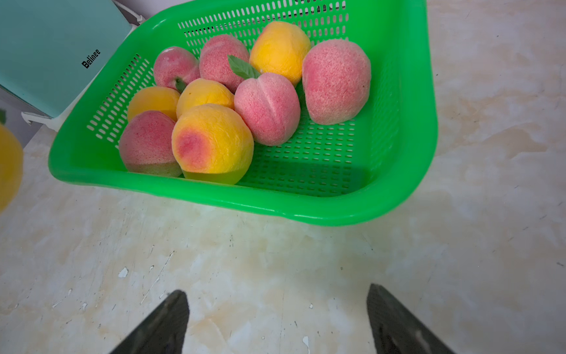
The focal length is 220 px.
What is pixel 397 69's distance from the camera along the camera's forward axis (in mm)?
174

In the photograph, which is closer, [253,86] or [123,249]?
[253,86]

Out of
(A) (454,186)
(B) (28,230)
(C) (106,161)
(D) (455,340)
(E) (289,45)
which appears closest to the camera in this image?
(D) (455,340)

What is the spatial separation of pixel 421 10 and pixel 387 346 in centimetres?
22.0

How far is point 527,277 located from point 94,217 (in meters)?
0.48

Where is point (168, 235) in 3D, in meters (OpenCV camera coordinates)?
(-0.141, 0.067, 0.268)

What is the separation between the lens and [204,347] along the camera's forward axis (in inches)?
8.02

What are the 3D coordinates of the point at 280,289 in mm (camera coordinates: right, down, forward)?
(-3, 99, 208)

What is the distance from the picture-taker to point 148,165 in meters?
0.23

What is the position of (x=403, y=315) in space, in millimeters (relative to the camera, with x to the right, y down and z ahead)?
(41, 44, 76)

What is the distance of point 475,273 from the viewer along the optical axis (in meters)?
0.17

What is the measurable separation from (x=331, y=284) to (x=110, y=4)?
618 mm

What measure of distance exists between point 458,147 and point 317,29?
20.2cm

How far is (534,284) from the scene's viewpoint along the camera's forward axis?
16.2 centimetres

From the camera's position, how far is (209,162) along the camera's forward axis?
191 millimetres

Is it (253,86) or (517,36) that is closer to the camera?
(253,86)

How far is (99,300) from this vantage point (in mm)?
254

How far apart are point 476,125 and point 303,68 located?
0.594ft

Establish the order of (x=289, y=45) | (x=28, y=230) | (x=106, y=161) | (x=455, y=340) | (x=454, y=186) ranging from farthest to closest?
(x=28, y=230)
(x=106, y=161)
(x=289, y=45)
(x=454, y=186)
(x=455, y=340)

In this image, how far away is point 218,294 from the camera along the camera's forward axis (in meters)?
0.22

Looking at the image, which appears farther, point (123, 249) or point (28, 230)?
point (28, 230)

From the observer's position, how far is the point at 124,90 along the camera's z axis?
30.0cm

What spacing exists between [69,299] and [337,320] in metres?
0.32
